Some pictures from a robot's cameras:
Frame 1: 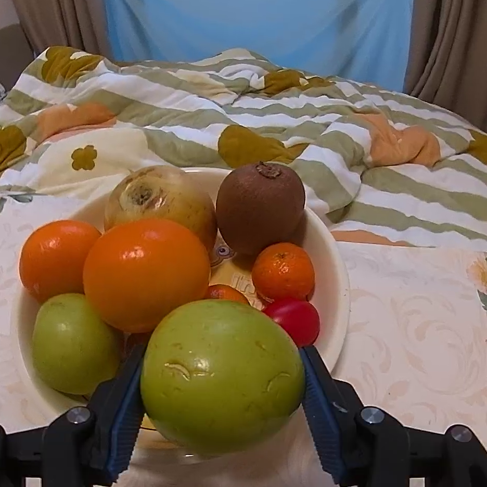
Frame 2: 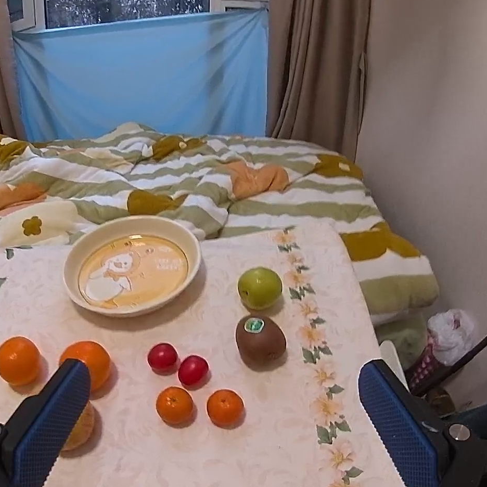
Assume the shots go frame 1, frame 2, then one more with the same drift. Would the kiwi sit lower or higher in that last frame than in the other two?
lower
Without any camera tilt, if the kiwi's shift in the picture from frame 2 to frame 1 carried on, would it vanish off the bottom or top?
top
